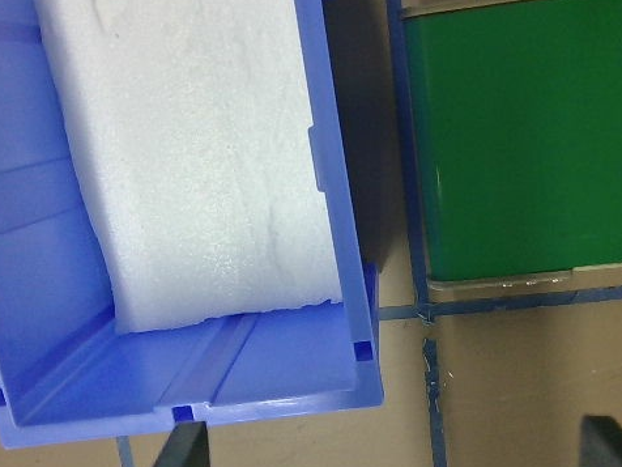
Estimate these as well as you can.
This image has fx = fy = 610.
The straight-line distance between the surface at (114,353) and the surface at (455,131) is 25.2 centimeters.
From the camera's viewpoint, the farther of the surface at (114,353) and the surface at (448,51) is the surface at (114,353).
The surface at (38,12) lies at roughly 38.1 centimeters from the camera.
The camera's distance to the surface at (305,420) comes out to 46.0 centimeters.
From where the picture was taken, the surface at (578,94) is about 31.7 centimeters away.
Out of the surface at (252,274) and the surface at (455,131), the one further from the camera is the surface at (252,274).
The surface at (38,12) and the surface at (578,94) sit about 32.5 centimeters from each other.
